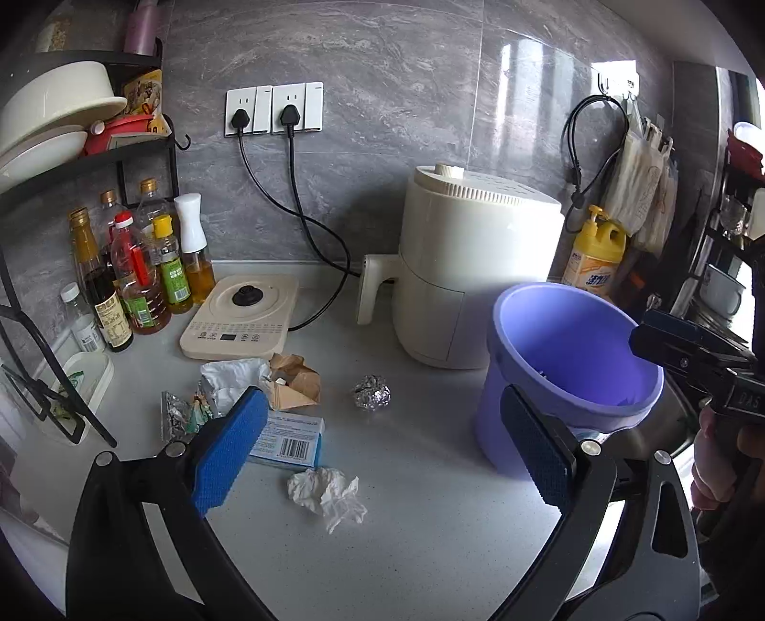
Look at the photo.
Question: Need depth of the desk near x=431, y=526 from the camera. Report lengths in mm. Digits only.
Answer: 229

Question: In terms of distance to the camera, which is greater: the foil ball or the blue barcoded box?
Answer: foil ball

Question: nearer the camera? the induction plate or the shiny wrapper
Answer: shiny wrapper

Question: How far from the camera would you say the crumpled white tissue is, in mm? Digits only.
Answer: 244

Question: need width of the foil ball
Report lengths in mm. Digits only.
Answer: 43

